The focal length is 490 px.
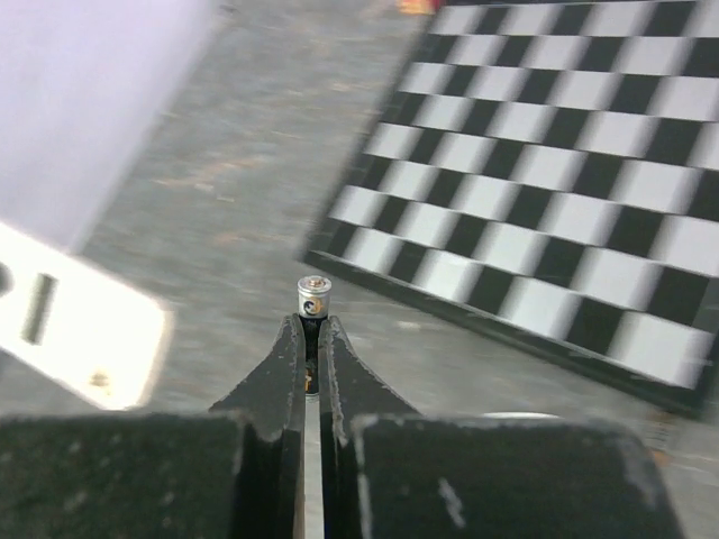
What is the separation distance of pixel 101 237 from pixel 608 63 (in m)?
0.613

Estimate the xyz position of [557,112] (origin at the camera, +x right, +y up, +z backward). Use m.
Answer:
(0.155, 0.124, -0.395)

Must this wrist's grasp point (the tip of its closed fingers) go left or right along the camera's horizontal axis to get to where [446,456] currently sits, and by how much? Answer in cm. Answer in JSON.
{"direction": "right", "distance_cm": 2.0}

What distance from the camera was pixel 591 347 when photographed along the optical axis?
1.049 ft

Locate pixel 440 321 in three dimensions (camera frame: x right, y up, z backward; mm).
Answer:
(63, -41, -389)

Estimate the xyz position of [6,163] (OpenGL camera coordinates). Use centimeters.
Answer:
(-48.7, 14.7, -62.7)

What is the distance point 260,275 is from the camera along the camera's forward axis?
0.489 metres

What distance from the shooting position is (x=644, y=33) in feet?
1.286

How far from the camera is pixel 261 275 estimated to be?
489 millimetres

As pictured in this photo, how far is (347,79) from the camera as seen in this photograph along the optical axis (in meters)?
0.549

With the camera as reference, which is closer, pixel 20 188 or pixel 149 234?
pixel 149 234

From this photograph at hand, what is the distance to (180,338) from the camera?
50.3cm

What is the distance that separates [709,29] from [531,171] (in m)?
0.155

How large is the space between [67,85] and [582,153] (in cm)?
67.3

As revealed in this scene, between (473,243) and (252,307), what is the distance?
8.84 inches

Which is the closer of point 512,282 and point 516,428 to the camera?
point 516,428

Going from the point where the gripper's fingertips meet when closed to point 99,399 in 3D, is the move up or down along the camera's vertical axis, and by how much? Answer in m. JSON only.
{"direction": "down", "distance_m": 0.041}

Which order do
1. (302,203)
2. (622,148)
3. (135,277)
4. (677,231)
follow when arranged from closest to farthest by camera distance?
1. (677,231)
2. (622,148)
3. (302,203)
4. (135,277)

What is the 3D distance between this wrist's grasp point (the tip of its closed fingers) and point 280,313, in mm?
318

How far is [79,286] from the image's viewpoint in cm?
20.7

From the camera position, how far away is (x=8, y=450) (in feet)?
0.100

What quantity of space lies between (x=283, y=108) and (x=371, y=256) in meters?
0.265

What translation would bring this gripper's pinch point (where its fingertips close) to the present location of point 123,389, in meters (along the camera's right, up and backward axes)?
(-0.091, -0.036, -0.057)

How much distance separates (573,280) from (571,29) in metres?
0.227

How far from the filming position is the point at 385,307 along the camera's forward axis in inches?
16.34

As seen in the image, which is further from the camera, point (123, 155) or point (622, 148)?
point (123, 155)

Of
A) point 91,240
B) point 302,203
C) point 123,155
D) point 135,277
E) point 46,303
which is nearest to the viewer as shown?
point 46,303
